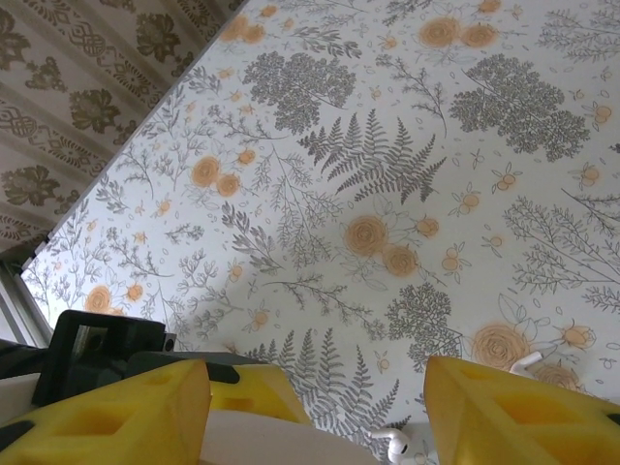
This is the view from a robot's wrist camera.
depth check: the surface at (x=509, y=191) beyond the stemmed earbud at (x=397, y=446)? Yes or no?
yes
